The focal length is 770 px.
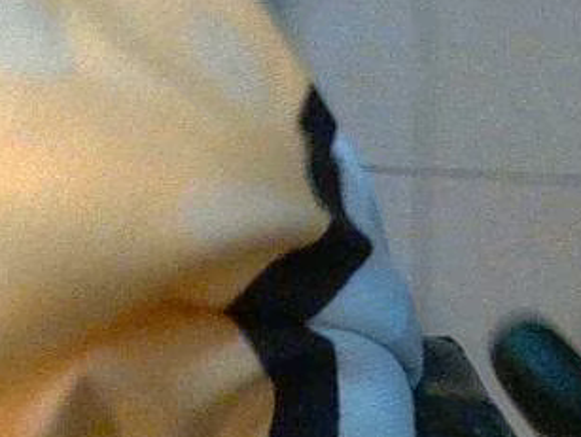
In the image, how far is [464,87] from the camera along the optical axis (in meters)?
0.713

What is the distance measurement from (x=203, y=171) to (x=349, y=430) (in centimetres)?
2.6

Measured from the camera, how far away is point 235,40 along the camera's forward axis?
0.281ft

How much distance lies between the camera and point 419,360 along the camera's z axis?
0.257 ft

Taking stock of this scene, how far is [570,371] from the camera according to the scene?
0.597 metres

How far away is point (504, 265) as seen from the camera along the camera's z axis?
2.121 feet

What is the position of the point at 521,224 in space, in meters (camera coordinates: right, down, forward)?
(0.198, 0.006, 0.660)

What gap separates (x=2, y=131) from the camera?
0.223 feet

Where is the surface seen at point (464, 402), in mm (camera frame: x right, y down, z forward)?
(17, 18, 74)

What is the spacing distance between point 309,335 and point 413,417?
0.041ft

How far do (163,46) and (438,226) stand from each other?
598 mm

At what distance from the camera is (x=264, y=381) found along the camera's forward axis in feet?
0.218

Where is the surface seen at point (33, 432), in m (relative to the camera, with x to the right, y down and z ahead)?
(-0.023, 0.019, 0.068)

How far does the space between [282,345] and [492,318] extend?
0.591m

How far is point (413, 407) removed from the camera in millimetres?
72

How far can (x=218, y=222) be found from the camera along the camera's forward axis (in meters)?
0.068

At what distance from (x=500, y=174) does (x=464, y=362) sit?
2.026 feet
